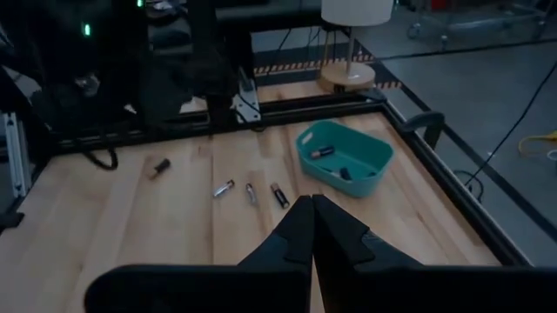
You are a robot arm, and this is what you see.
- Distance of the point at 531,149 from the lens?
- The point at 531,149 sits about 69.7in away.
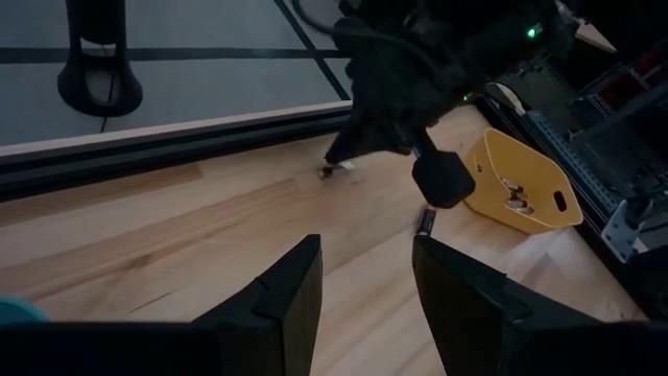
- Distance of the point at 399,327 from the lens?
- The point at 399,327 sits about 11.3in away.
